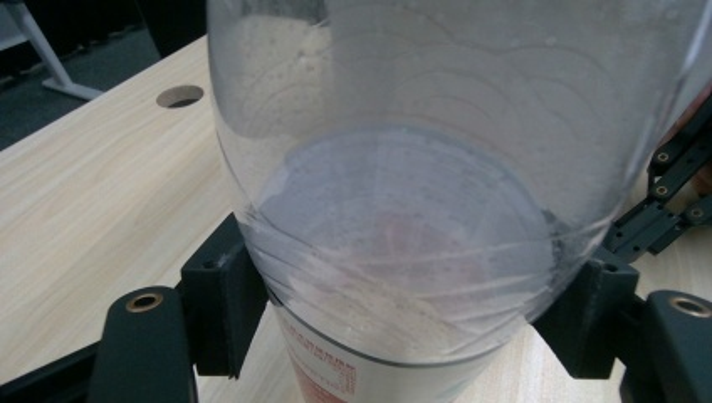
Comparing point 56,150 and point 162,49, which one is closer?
point 56,150

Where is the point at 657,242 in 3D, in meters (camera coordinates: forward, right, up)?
(0.210, 0.175, -0.024)

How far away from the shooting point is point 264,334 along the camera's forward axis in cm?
21.1

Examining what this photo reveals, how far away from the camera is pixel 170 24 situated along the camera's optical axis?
1.330 meters

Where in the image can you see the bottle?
(420, 209)

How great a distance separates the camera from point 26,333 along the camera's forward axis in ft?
0.694

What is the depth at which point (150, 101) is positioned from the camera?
39.1 cm

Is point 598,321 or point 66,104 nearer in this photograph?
point 598,321

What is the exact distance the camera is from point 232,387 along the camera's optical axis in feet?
0.628

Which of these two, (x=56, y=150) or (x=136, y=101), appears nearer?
(x=56, y=150)

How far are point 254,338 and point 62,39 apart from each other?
2390 mm

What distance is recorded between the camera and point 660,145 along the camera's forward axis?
0.227 m

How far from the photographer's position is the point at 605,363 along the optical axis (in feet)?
0.248

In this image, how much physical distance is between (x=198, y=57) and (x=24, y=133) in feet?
4.840

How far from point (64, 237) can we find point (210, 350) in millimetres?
260

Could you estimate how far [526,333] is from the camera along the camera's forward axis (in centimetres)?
21.1

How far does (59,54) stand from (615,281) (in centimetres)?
252.8

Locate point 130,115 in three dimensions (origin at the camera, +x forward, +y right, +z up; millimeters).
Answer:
(373, -233, 89)
